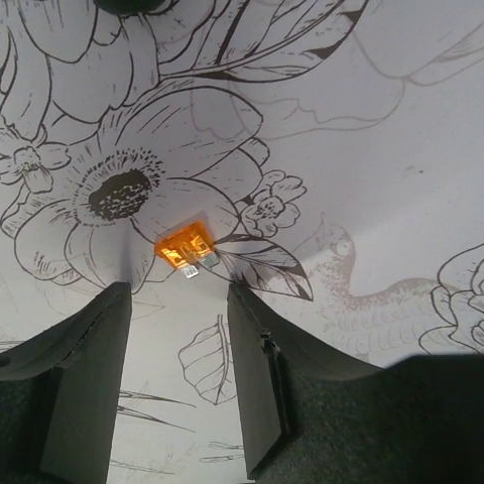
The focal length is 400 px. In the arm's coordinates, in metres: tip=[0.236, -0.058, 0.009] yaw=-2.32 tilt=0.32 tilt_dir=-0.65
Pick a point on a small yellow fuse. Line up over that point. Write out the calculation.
Small yellow fuse: pixel (187, 249)
Where the gripper would land: (170, 287)
Offset right in the image ≈ 0.006 m
Offset up in the image ≈ 0.020 m
Image right, in the arm's axes = (cos(yaw), sin(yaw)) = (cos(-2.32), sin(-2.32)) = (-0.681, -0.732)
Image up, in the arm's axes = (-sin(yaw), cos(yaw)) = (0.732, -0.681)
Move = offset right × image right + offset up × image up = 0.006 × (-0.681, -0.732) + 0.020 × (0.732, -0.681) = (0.011, -0.018) m
New position = tip + move = (0.236, -0.058) + (0.011, -0.018) = (0.247, -0.076) m
Distance to move = √(0.011² + (-0.018)²) = 0.021 m
Lined up to begin with (within 0.02 m)? 0.021 ≥ 0.02, so no
